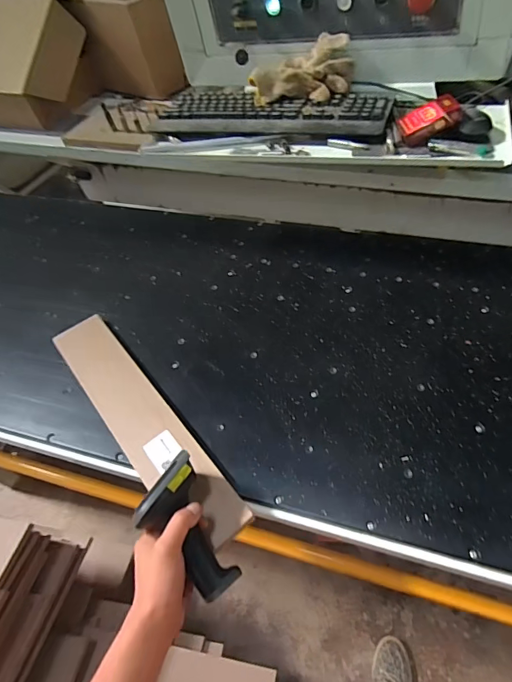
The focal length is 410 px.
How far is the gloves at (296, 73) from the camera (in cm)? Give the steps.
Endpoints: (254, 99), (353, 60)
Physical size ≈ 19.6 cm
Size in pixels = sqrt((353 - 254)^2 + (99 - 60)^2) = 106 px
Depth = focal length * physical size / size in pixels = 410 * 19.6 / 106 = 75.8 cm
